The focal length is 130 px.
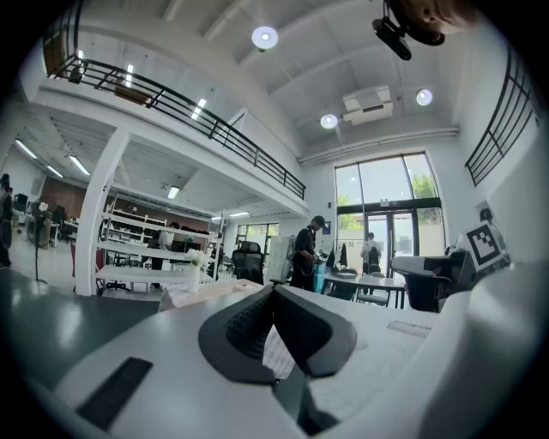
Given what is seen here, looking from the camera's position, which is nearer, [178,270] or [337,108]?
[178,270]

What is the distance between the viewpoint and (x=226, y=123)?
241.4cm

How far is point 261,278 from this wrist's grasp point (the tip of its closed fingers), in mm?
1854

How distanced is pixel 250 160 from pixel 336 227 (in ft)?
10.982

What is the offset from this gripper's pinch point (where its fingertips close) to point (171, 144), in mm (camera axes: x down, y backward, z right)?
(-1245, -1439, -1585)

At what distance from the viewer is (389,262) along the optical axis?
3009 mm

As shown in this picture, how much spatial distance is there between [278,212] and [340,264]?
298.7cm

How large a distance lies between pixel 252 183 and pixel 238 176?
0.392m

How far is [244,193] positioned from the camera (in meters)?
3.750

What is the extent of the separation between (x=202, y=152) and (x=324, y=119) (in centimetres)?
352.4

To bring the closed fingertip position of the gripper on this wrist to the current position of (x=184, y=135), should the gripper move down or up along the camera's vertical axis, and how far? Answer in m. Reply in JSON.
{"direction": "up", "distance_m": 1.416}

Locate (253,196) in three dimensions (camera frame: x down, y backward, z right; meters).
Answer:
(-0.739, -3.941, -0.609)

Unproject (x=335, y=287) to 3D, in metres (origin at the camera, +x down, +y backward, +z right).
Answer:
(1.194, -2.031, 1.112)

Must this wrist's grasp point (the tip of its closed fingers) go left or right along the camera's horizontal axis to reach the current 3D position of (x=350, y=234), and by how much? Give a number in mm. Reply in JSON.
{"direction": "right", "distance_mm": 2497}

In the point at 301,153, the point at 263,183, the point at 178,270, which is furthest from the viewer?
the point at 301,153

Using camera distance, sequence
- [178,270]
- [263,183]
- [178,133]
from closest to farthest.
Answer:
1. [178,133]
2. [178,270]
3. [263,183]

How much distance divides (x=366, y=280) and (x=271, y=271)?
356.6 centimetres

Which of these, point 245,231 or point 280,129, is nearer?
point 280,129

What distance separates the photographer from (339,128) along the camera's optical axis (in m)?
3.460

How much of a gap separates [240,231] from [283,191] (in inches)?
130.77

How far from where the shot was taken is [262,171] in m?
2.939

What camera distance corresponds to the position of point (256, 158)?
3124 millimetres

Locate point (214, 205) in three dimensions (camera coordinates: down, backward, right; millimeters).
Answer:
(-597, -4781, -2265)

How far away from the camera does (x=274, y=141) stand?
397.2 centimetres

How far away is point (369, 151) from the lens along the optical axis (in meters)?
3.533

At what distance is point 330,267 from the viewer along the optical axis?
3.752m

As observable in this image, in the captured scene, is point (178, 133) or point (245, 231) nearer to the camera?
point (178, 133)
